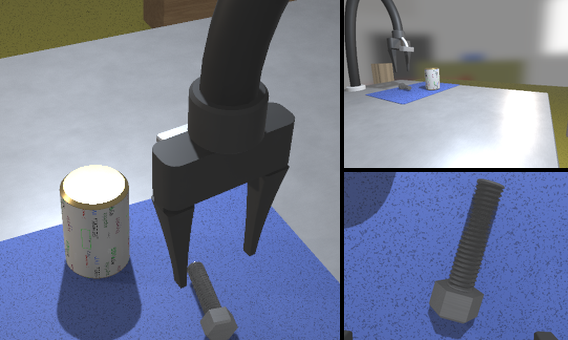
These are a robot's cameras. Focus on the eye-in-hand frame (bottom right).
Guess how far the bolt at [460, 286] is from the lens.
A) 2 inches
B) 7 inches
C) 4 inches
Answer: B)
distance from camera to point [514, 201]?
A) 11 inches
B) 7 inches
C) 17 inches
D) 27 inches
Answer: B)
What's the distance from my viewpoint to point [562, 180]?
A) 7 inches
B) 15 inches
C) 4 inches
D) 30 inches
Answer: A)
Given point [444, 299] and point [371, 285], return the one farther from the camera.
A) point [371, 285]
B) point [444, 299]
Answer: A)
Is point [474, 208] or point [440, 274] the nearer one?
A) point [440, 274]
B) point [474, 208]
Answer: B)
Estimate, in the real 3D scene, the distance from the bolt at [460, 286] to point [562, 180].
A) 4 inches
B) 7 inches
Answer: A)
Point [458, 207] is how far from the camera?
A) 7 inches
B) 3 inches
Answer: A)
